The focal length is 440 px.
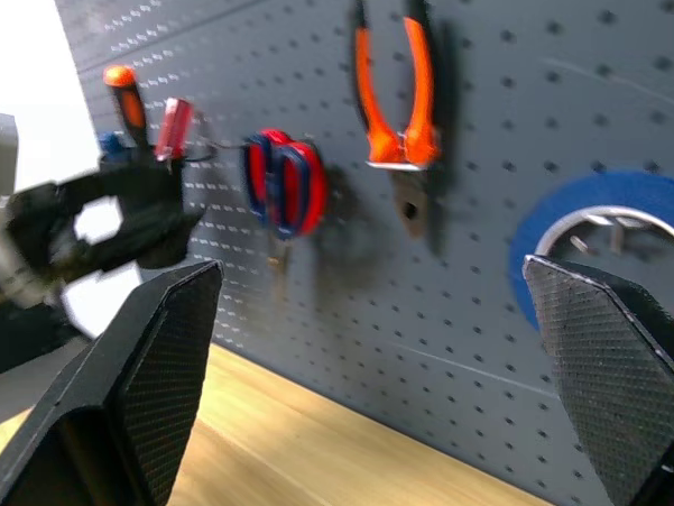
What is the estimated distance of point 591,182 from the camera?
23.9cm

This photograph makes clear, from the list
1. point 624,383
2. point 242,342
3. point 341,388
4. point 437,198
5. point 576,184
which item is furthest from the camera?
point 242,342

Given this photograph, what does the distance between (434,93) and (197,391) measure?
23.5 centimetres

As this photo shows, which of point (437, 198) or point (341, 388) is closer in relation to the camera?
point (437, 198)

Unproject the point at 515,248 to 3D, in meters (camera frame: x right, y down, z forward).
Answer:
(0.112, -0.003, 0.279)

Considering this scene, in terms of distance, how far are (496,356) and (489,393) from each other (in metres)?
0.040

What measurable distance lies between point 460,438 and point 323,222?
0.751 feet

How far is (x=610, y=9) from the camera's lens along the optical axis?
214 mm

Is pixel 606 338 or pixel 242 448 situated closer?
pixel 606 338

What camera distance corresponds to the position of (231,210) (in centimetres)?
49.2

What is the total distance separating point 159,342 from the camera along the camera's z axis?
0.223ft

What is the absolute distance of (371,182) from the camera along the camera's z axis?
347 millimetres

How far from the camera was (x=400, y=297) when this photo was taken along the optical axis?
0.376 metres

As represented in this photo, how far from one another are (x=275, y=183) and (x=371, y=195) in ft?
0.252

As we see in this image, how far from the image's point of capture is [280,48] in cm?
35.8

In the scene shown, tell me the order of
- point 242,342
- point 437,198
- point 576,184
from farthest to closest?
point 242,342, point 437,198, point 576,184

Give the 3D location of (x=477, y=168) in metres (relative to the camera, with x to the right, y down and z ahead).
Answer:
(0.090, -0.054, 0.285)

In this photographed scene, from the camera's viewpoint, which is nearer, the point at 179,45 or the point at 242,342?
the point at 179,45

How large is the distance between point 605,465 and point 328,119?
316 mm

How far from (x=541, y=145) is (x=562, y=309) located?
0.639 ft

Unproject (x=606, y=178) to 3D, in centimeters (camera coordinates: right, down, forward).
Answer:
(14.3, -3.9, 23.4)

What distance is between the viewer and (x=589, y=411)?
0.082m

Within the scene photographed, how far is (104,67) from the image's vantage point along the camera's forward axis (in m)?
0.573
